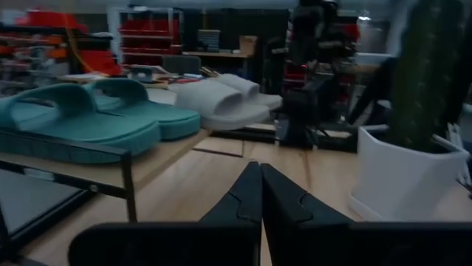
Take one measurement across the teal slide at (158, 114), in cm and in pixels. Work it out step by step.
True size ≈ 17.3 cm
Opposite edges: (91, 83), (196, 132)
Size in pixels = √((196 − 91)² + (132 − 83)²) = 116 px
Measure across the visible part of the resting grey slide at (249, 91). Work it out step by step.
True size ≈ 14.0 cm
Opposite edges: (219, 75), (278, 107)
Size in pixels = √((278 − 219)² + (107 − 75)²) = 67 px
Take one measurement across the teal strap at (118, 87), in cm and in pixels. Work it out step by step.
True size ≈ 8.7 cm
Opposite edges: (97, 80), (148, 98)
Size in pixels = √((148 − 97)² + (98 − 80)²) = 54 px
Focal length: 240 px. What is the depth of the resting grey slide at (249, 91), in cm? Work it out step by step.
Depth = focal length × true size / size in pixels = 240 × 14.0 / 67 = 50.1 cm
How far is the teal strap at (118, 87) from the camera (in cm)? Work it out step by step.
Depth = focal length × true size / size in pixels = 240 × 8.7 / 54 = 38.7 cm
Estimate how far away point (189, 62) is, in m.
2.943
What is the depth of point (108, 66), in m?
2.800
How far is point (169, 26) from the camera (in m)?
5.048
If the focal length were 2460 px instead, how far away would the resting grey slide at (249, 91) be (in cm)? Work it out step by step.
Depth = focal length × true size / size in pixels = 2460 × 14.0 / 67 = 514.0 cm
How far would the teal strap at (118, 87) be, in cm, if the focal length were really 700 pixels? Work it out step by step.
Depth = focal length × true size / size in pixels = 700 × 8.7 / 54 = 112.8 cm
